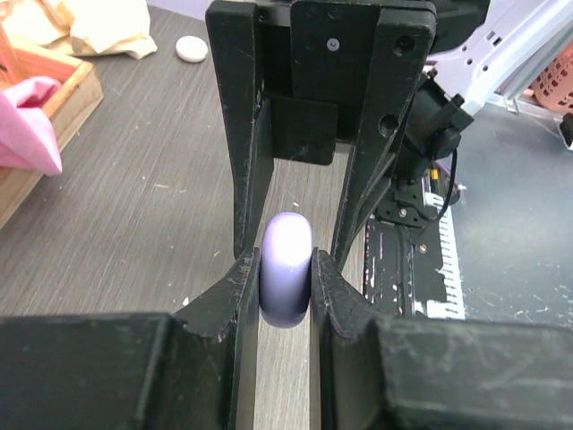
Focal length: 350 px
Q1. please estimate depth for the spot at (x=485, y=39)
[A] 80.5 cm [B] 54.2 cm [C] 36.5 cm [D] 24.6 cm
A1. C

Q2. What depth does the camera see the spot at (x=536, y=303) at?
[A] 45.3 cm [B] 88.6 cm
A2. A

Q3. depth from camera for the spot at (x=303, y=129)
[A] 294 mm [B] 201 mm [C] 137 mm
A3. B

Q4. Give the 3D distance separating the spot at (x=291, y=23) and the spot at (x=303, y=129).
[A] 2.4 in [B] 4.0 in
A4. A

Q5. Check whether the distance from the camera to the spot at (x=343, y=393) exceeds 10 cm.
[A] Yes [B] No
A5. B

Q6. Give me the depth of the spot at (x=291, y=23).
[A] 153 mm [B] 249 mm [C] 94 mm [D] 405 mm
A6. A

